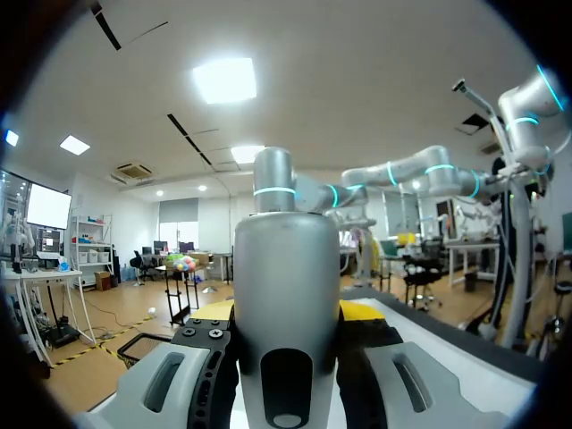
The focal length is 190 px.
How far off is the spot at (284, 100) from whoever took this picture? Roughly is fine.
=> around 196 centimeters
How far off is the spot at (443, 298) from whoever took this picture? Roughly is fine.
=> around 188 centimeters
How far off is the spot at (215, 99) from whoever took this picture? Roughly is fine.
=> around 167 centimeters
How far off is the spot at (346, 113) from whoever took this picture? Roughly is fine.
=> around 222 centimeters
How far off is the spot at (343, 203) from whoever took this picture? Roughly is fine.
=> around 75 centimeters
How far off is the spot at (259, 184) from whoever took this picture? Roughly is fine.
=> around 43 centimeters
